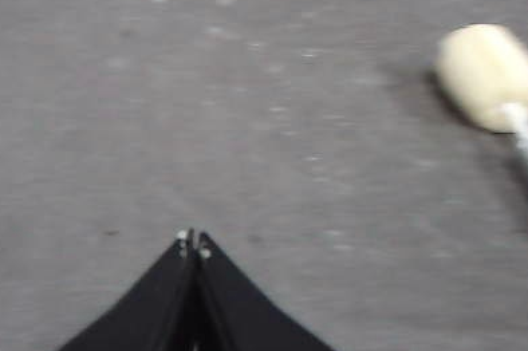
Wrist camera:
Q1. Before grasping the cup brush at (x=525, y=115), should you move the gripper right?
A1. yes

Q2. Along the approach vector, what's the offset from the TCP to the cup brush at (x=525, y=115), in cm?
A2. 25.4 cm

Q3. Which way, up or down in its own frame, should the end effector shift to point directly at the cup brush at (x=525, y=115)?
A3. down

